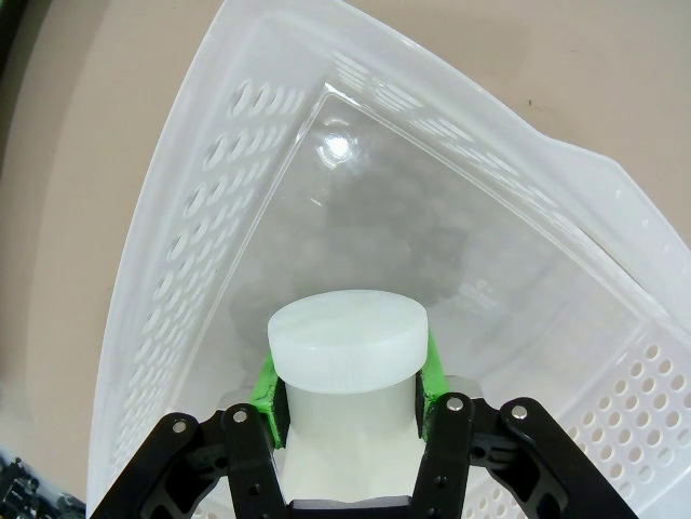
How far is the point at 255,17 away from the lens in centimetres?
5.3

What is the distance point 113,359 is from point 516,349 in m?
0.16

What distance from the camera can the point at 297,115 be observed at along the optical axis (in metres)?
0.12

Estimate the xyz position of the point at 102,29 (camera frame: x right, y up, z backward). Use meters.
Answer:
(-0.098, 0.096, -0.114)

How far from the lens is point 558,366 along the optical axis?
16.6 centimetres

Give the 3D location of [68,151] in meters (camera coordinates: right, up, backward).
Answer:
(-0.122, 0.052, -0.136)

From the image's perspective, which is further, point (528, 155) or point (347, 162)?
point (347, 162)

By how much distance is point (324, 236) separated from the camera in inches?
5.71

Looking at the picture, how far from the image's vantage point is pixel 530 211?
0.13 m

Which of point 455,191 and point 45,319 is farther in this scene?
point 45,319

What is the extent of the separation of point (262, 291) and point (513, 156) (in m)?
0.12

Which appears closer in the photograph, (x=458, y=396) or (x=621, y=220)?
(x=621, y=220)

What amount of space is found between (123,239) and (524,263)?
169 mm

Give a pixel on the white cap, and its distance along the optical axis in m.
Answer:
(348, 341), 0.111 m

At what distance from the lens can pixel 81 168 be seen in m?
0.14

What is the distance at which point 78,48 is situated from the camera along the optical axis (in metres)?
0.12

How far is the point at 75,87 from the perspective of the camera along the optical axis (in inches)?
4.88

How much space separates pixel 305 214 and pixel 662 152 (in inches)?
5.99
